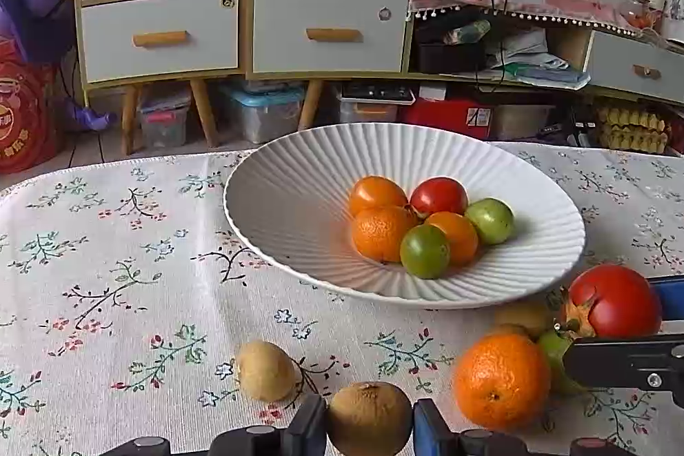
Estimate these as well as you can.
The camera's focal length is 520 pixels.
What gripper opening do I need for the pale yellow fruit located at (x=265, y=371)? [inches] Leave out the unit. 1.1
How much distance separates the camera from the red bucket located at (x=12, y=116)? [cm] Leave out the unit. 97.9
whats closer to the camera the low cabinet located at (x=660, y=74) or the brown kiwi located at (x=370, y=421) brown kiwi
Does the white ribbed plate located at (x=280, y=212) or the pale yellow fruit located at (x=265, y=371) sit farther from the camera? white ribbed plate
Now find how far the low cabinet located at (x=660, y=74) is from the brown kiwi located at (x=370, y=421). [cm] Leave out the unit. 164.8
